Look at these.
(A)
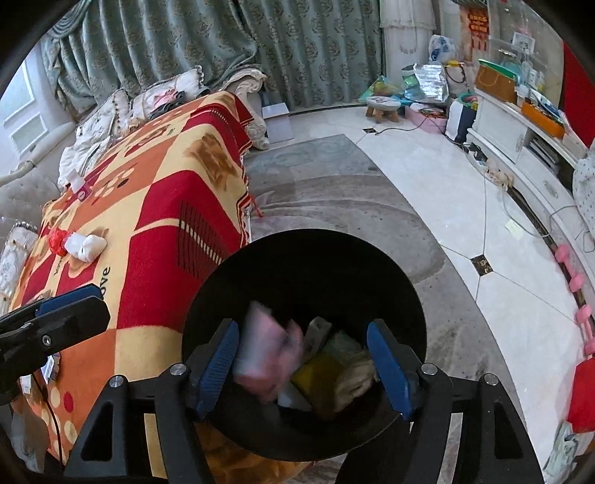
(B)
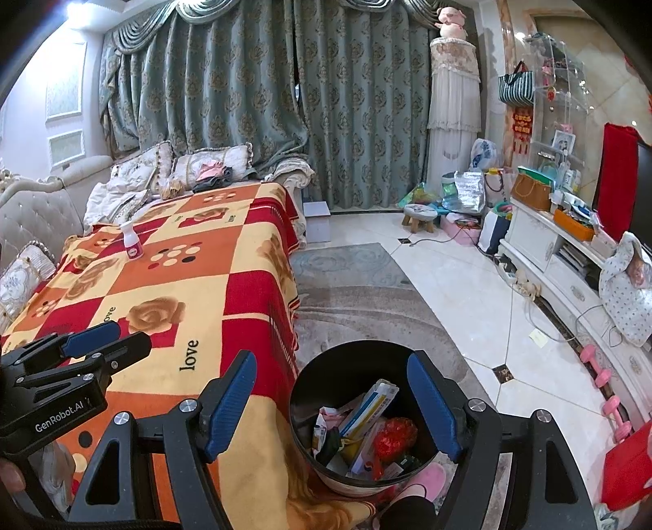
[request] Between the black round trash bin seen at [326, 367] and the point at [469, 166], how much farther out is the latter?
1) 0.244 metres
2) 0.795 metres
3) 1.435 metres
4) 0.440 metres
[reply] 3
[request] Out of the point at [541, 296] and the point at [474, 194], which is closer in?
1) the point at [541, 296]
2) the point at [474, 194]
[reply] 1
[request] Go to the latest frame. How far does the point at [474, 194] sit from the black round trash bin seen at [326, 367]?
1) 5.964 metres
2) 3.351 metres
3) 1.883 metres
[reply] 3
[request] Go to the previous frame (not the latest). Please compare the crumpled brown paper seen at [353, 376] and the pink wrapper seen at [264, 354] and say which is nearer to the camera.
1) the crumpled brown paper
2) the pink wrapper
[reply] 2
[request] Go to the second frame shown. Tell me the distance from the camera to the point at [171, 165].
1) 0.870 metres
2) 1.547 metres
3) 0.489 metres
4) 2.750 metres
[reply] 2
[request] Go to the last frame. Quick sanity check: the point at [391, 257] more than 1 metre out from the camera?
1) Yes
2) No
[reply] 1
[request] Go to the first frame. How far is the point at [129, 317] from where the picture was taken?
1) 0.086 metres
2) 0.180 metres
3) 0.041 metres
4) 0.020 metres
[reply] 2
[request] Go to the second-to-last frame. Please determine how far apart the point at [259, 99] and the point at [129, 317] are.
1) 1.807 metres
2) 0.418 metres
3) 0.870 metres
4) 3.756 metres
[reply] 1
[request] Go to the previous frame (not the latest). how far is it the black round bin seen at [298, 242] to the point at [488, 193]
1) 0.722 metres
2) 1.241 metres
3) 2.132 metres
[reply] 2
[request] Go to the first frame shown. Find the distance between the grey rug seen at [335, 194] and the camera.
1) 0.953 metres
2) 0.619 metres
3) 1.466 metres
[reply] 1
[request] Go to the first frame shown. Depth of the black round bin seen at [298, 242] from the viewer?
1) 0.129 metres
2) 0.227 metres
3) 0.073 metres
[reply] 2
